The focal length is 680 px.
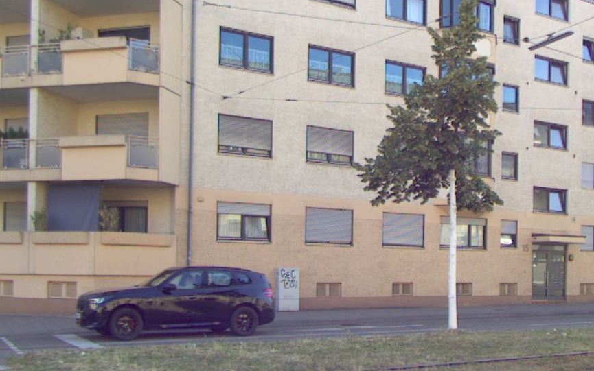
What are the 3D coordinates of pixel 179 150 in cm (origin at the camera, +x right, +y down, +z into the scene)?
(-371, -103, 2200)

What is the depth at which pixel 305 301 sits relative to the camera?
924 inches

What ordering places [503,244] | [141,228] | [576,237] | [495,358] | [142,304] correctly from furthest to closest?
[576,237]
[503,244]
[141,228]
[142,304]
[495,358]

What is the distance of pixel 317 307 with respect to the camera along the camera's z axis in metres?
22.5

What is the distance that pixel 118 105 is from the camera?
2304cm

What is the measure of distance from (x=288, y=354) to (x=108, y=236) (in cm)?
1210

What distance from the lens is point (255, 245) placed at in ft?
75.0

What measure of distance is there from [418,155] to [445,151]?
84 cm

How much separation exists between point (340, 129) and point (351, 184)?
76.1 inches

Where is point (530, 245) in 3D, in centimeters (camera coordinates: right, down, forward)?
(1017, 249, 2888)

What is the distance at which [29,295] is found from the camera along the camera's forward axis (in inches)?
822

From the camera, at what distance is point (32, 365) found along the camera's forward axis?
888cm

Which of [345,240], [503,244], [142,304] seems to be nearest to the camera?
[142,304]

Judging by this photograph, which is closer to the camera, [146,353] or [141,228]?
[146,353]

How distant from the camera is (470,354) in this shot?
1007cm

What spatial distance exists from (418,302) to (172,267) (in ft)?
32.1

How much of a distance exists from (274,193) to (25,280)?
8299 mm

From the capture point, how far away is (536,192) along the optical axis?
31.4 meters

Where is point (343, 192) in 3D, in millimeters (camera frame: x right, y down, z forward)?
(1662, 263, 24536)

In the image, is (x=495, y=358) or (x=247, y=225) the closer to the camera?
(x=495, y=358)

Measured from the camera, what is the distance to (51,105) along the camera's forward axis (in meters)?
22.3

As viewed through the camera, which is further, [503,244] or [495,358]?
[503,244]

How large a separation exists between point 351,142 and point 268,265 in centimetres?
546
